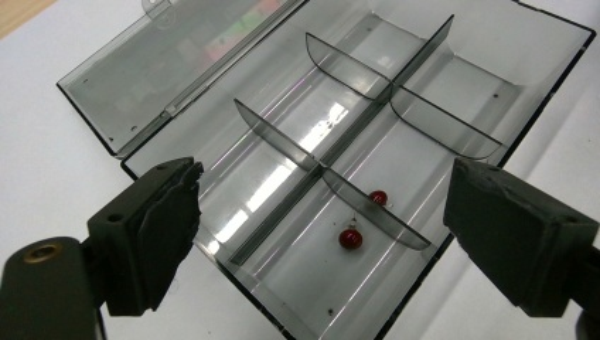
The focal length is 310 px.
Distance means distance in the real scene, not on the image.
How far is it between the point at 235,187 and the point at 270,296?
60 millimetres

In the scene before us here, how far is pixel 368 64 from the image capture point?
196 millimetres

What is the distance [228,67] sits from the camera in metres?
0.149

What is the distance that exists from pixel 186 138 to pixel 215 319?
0.103 m

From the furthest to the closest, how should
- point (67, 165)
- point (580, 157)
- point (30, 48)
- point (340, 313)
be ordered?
point (30, 48) → point (67, 165) → point (580, 157) → point (340, 313)

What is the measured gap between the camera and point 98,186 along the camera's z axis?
0.590 feet

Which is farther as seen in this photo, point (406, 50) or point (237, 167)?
point (406, 50)

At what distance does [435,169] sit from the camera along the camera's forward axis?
16.5 cm

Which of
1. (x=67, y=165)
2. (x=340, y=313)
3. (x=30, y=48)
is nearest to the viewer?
(x=340, y=313)

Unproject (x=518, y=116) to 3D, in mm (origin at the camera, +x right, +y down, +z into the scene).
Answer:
(124, -30, 173)

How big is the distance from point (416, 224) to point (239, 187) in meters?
0.095

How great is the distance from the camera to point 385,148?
0.172m

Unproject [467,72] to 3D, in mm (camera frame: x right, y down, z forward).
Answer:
(103, -60, 188)

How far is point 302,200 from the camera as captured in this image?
0.164 metres

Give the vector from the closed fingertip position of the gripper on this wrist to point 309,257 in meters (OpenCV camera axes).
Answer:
(-0.005, 0.041, 0.041)

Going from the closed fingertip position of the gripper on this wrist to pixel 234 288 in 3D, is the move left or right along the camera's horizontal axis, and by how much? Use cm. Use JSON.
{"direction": "left", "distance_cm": 4.2}

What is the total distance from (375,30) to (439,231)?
0.138m

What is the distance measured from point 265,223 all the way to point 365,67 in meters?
0.097

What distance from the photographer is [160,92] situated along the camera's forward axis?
0.204 metres

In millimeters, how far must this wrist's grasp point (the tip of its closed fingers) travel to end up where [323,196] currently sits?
53

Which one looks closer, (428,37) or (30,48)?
(428,37)

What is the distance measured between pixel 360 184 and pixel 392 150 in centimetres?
2.8

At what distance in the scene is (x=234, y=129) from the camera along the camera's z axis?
0.186m

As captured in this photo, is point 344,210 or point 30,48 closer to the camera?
point 344,210

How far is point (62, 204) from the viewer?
17.7cm

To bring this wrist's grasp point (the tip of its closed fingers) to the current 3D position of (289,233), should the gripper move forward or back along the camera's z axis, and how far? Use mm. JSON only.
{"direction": "forward", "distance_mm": 46}

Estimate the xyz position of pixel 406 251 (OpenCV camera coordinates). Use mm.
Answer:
(52, 40, 149)
